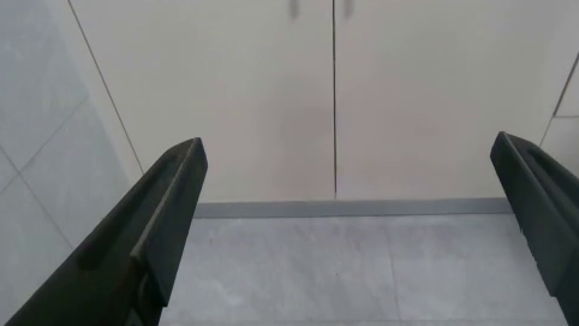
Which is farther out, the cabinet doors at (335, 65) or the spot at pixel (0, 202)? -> cabinet doors at (335, 65)
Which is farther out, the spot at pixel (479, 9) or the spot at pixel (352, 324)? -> spot at pixel (352, 324)
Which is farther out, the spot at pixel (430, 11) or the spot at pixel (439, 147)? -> spot at pixel (439, 147)
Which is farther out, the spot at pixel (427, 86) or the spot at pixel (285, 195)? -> spot at pixel (285, 195)
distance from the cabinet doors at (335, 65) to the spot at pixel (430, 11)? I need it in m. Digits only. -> 0.176
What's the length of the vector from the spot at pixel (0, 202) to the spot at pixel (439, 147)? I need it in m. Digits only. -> 0.736
